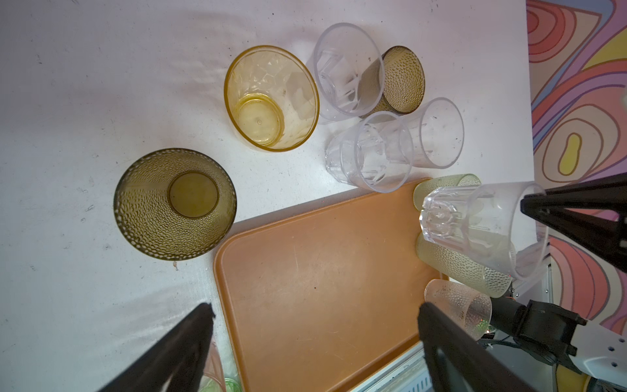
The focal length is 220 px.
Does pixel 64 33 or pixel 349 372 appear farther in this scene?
pixel 349 372

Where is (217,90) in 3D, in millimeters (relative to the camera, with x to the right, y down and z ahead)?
(-111, -109, 251)

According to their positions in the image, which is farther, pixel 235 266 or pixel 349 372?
pixel 349 372

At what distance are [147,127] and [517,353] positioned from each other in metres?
0.866

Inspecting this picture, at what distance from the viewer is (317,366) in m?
0.320

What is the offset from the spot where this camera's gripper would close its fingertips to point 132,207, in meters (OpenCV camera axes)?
(-0.136, -0.041, 0.069)

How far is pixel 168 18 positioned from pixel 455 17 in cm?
46.8

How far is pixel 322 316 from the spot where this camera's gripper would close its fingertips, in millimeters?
253

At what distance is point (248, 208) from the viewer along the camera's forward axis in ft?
0.891

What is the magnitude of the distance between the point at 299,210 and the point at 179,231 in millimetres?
142

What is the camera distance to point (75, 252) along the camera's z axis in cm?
20.9

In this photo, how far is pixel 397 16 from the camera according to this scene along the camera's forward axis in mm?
350

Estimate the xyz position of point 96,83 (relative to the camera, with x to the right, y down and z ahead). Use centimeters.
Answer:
(-20.8, -9.7, 20.8)

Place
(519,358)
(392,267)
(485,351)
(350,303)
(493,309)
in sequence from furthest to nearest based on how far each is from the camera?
(519,358) > (493,309) > (392,267) > (350,303) > (485,351)

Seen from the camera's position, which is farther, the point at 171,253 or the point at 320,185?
the point at 320,185

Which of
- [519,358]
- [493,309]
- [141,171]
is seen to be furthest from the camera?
[519,358]

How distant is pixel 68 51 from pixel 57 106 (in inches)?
1.91

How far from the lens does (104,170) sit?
0.214 metres

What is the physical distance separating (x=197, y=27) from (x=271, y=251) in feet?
0.835

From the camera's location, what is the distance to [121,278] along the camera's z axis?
0.735 ft

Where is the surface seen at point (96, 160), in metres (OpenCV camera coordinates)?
(-0.211, -0.028, 0.211)

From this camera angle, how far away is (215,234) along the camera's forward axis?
0.611ft

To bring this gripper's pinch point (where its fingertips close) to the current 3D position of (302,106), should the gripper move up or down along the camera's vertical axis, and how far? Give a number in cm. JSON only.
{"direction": "up", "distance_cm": 13.5}

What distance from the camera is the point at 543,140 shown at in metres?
0.568

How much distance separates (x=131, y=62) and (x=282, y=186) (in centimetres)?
19.3

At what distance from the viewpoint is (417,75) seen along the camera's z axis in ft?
0.894

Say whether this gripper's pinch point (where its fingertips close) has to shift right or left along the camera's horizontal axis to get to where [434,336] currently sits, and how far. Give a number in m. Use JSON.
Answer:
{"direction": "right", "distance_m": 0.045}
